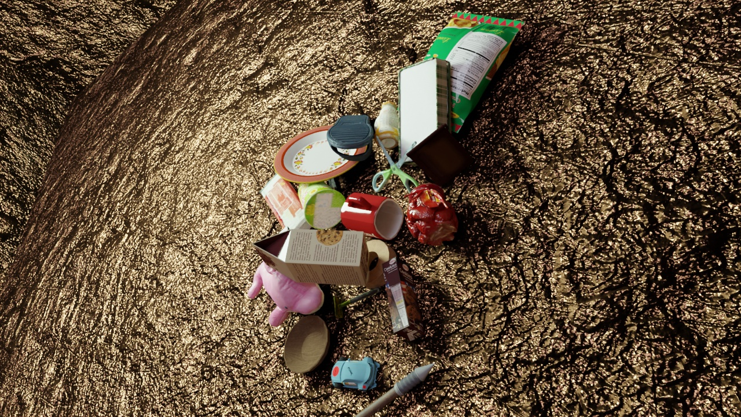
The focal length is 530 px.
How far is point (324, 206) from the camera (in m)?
1.160
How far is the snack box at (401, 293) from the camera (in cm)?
95.6
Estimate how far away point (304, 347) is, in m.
1.043
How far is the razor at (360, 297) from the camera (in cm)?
104.4
